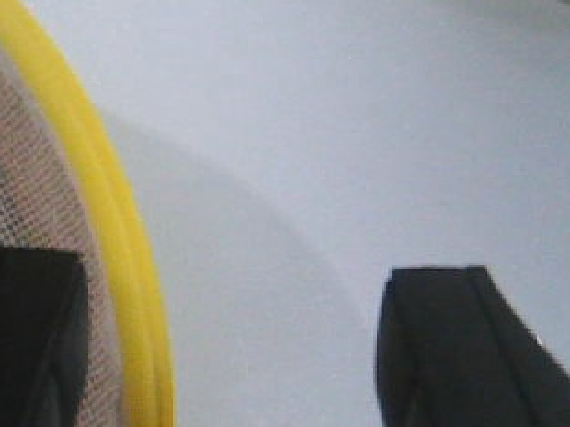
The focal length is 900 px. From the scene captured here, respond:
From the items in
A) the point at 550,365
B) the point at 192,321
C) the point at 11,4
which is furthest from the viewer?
the point at 192,321

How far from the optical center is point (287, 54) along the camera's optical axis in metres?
0.27

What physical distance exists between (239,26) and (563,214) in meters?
0.12

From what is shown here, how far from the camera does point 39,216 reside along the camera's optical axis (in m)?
0.16

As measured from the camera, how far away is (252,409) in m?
0.26

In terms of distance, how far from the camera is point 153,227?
0.851ft

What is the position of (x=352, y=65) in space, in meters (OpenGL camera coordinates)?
(0.021, 0.045, -0.275)

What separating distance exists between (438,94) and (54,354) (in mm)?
205

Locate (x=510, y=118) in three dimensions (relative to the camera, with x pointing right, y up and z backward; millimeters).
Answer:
(70, 30, -283)

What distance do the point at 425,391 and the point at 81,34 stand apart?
197 millimetres

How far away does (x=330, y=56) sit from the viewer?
0.27 meters

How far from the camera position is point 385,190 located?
10.75 inches

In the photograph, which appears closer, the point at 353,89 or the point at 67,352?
the point at 67,352

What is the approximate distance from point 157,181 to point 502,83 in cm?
11.2

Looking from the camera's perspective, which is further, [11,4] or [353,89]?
[353,89]

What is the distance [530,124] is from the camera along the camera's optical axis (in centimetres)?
28.4

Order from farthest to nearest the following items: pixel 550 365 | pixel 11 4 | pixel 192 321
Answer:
pixel 192 321 → pixel 11 4 → pixel 550 365

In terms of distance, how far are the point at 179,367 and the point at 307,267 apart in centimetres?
4.6

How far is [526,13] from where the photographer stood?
11.33 inches

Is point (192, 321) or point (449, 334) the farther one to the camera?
point (192, 321)

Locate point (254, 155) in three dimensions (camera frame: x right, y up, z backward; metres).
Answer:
(-0.009, 0.017, -0.267)

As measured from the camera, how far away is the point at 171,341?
0.845ft

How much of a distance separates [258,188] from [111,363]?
0.11 meters
